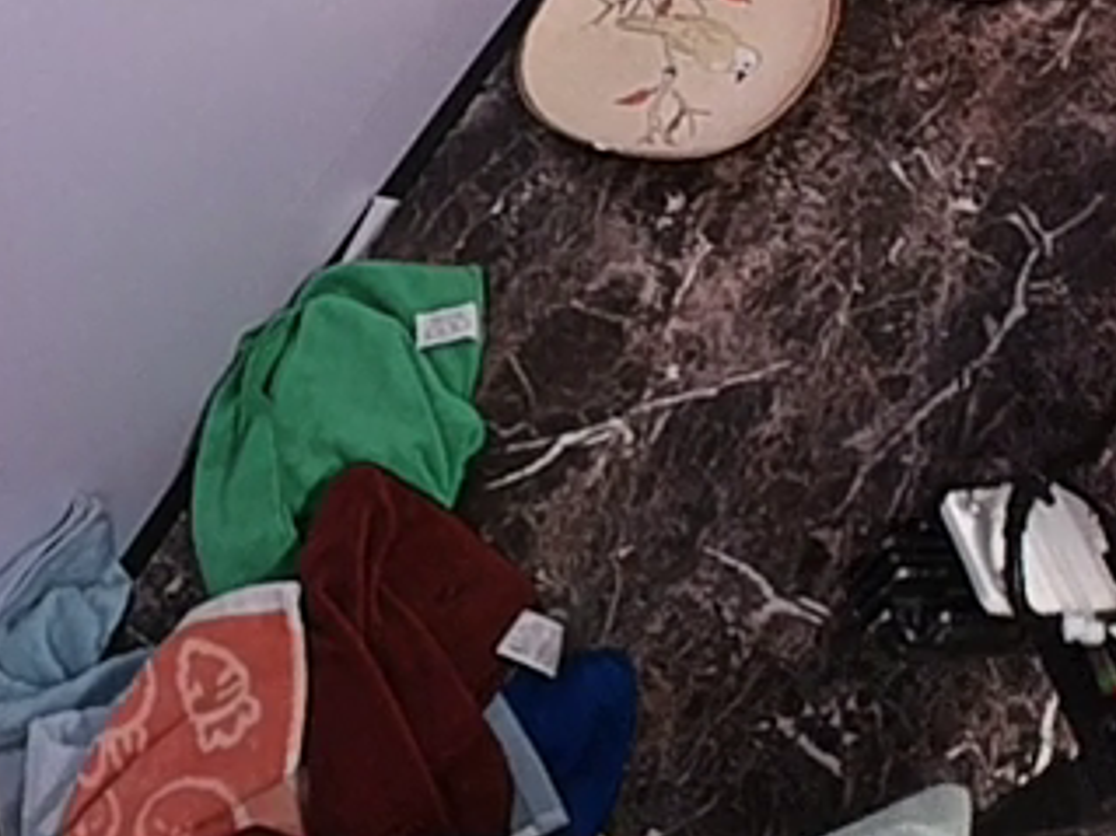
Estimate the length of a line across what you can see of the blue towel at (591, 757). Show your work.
True span ≈ 7.5 cm
Edges: (564, 664), (608, 816)
Span in the image = √((608 - 564)² + (816 - 664)²) = 158 px
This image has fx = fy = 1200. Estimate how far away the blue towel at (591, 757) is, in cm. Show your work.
Depth = focal length × true span / span in the image = 1200 × 7.5 / 158 = 57.0 cm
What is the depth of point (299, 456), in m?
0.649
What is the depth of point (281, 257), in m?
0.748
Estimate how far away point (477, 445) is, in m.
0.639
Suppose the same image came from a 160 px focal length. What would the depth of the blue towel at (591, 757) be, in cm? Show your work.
Depth = focal length × true span / span in the image = 160 × 7.5 / 158 = 7.6 cm
